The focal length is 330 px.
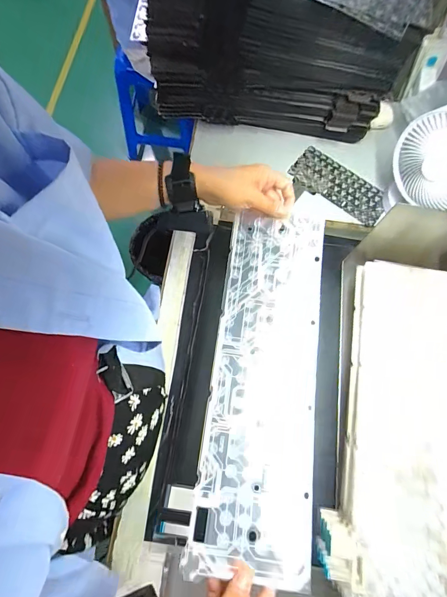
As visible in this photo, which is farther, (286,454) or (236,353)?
(236,353)

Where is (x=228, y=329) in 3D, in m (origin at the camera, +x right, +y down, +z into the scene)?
(0.007, 0.039, 0.411)

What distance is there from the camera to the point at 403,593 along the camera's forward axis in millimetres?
364

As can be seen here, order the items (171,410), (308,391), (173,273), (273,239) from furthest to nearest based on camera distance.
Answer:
(173,273) > (171,410) > (273,239) > (308,391)

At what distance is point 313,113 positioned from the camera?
564mm

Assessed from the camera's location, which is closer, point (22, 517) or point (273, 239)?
point (22, 517)

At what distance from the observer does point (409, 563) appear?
37.6cm

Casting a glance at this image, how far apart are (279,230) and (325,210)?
0.611 feet

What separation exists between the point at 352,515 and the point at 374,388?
0.159 metres

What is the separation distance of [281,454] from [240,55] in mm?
564

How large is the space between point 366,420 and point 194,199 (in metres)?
0.372

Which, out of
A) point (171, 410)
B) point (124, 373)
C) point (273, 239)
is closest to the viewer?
point (124, 373)

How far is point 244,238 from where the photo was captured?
0.448 metres

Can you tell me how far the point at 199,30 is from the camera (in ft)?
1.599

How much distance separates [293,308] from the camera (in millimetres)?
414

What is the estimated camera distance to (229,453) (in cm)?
35.9

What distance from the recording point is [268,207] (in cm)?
43.3

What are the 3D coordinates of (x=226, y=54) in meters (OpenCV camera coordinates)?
(0.005, -0.377, 0.504)

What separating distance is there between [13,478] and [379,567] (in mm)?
411

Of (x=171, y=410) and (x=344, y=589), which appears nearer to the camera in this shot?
(x=344, y=589)

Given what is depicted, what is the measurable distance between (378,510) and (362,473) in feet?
0.138

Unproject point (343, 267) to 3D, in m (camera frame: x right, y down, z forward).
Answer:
(0.208, -0.053, 0.567)

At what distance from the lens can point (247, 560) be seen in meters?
0.317
